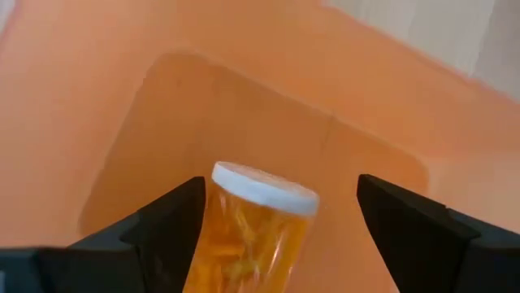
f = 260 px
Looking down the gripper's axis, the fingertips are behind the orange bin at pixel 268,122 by 3.5 centimeters.
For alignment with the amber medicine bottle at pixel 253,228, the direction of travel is left.
